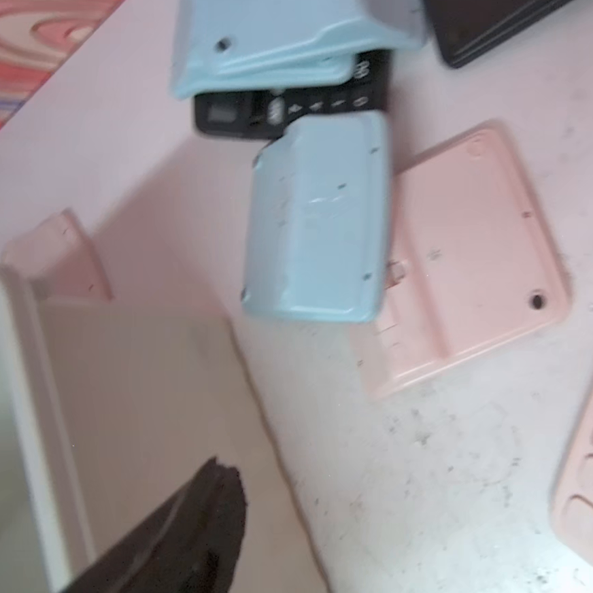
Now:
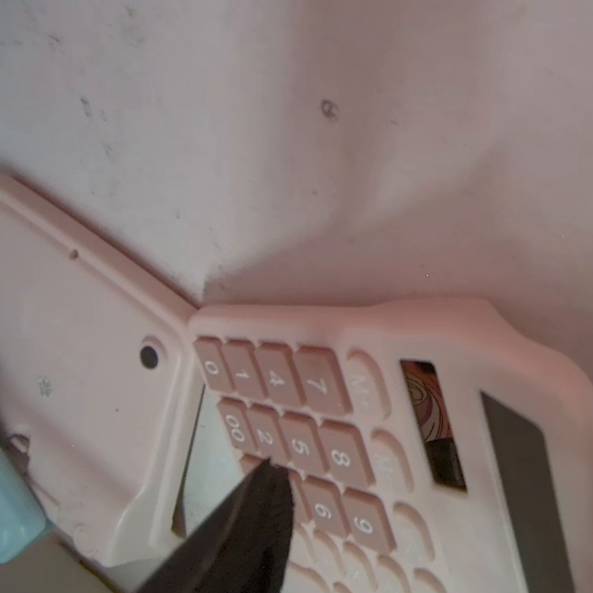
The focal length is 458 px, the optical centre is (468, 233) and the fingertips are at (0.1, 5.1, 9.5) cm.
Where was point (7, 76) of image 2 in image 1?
[530, 86]
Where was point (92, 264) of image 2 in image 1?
[534, 227]
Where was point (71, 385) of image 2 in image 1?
[455, 268]
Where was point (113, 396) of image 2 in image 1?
[484, 298]
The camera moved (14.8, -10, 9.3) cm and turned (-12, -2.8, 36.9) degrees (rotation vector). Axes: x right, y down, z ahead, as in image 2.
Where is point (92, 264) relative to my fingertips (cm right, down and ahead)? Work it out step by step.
Same point in image 1: (534, 227)
Lens distortion: small
With the camera's turn undone = (534, 227) rotated by (12, 2.8, -36.9) degrees = (510, 88)
Disparity in x = 510 - 92 = 418 px
Pixels from centre = 510 - 468 = 42 px
Depth = (focal length * move right - pixels from centre * move ahead) / disparity = (458 * 14.8 - 42 * 9.3) / 418 = (6778.4 - 390.6) / 418 = 6387.8 / 418 = 15.3 cm
Right of the camera = (x - centre x) * depth / focal length = (92 - 468) * 15.3 / 458 = -12.6 cm
Down from the camera = (y - centre y) * depth / focal length = (264 - 233) * 15.3 / 458 = 1.0 cm
From the fingertips = (right, down, depth) - fingertips = (-12.6, 1.0, 15.3) - (0.1, 5.1, 9.5) = (-12.7, -4.1, 5.8) cm
If I closed now, would that point be between the fingertips? no
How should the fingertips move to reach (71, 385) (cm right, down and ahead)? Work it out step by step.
Same point in image 1: (455, 268)
Lens distortion: small
With the camera's turn undone = (455, 268) rotated by (12, 2.8, -36.9) degrees = (470, 172)
Disparity in x = 470 - 71 = 399 px
Pixels from centre = 470 - 468 = 2 px
Depth = (focal length * move right - pixels from centre * move ahead) / disparity = (458 * 14.8 - 2 * 9.3) / 399 = (6778.4 - 18.6) / 399 = 6759.8 / 399 = 16.9 cm
Right of the camera ≈ -14.7 cm
Down from the camera ≈ 5.3 cm
From the fingertips = (right, down, depth) - fingertips = (-14.7, 5.3, 16.9) - (0.1, 5.1, 9.5) = (-14.8, 0.2, 7.4) cm
If I closed now, would that point be between the fingertips? no
